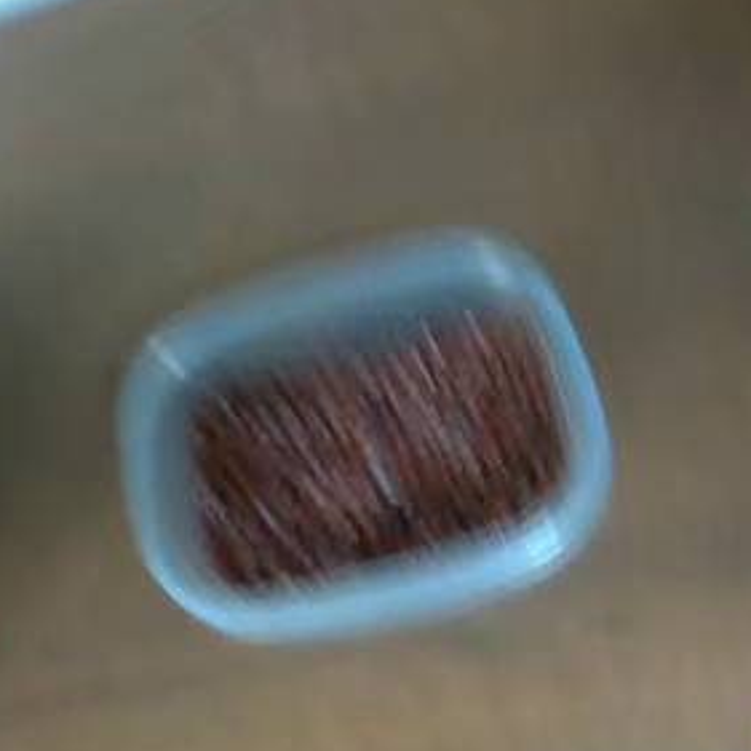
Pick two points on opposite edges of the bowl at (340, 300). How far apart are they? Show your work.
Physical size: about 15.7 cm
Edge pixels: (129, 509), (592, 377)
Apparent size = sqrt((592 - 129)^2 + (509 - 377)^2) = 481 px
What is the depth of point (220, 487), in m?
0.316
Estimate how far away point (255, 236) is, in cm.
39.7
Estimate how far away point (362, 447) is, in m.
0.310
